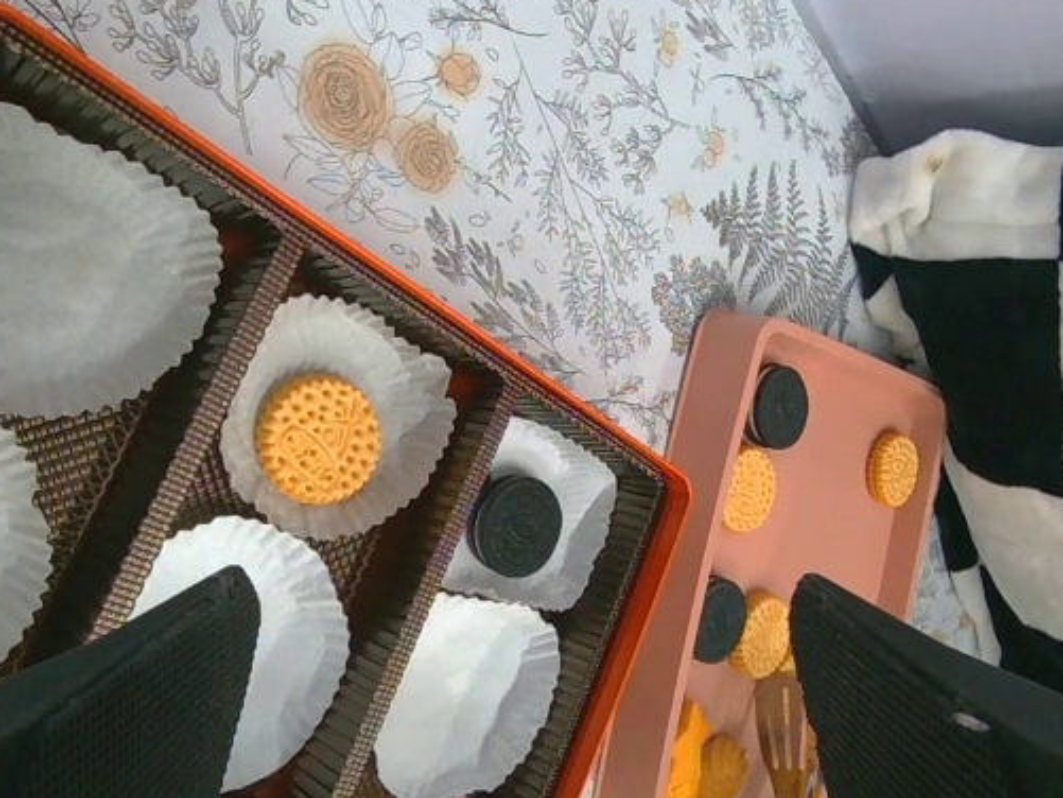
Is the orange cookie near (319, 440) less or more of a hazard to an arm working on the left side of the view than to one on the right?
more
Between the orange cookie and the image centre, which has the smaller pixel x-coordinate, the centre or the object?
the object
